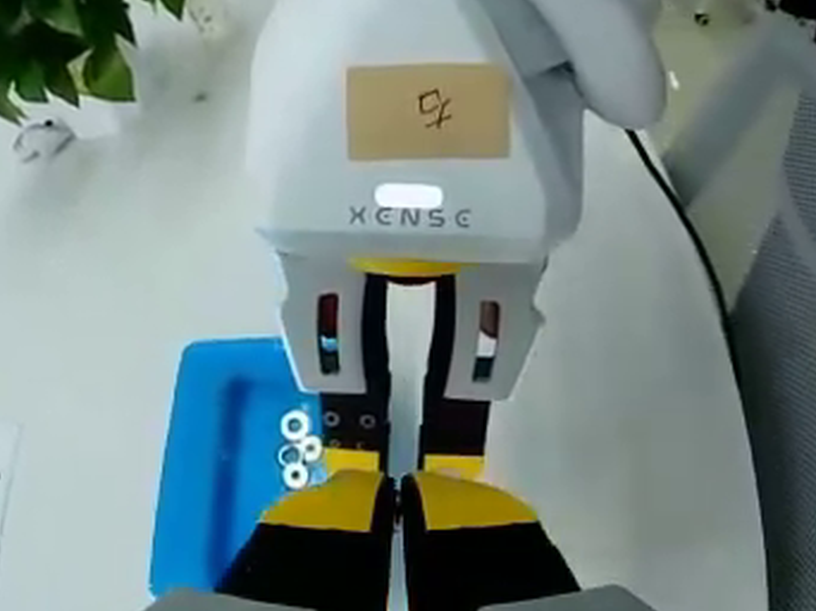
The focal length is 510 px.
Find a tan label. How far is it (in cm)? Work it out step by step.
Location: (409, 110)
Opposite edges: (346, 113), (509, 111)
Apparent size = √((509 − 346)² + (113 − 111)²) = 163 px
Real size ≈ 2.6 cm
Depth = focal length × real size ÷ apparent size = 510 × 2.6 ÷ 163 = 8.1 cm
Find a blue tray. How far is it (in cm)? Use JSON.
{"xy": [223, 476], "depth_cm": 29.5}
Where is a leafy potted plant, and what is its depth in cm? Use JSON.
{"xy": [41, 29], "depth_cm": 39.7}
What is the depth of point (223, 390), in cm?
32.4
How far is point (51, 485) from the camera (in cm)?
30.7
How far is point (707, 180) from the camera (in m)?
0.358
